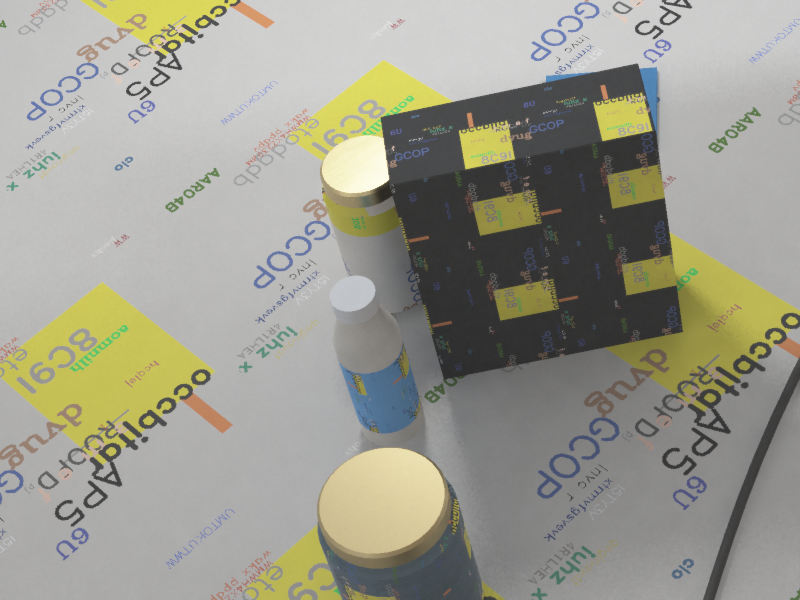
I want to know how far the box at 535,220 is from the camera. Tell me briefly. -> The camera is 1.32m from the box at 535,220.
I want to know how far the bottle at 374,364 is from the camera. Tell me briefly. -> The camera is 1.33m from the bottle at 374,364.
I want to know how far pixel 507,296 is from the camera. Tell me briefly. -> The camera is 1.37m from pixel 507,296.
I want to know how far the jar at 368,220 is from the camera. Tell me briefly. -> The camera is 1.40m from the jar at 368,220.
